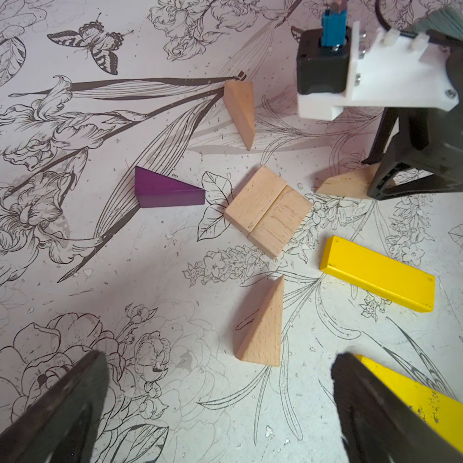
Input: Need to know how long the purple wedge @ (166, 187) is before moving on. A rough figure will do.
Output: approx. 54 mm
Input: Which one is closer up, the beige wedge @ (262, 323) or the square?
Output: the beige wedge
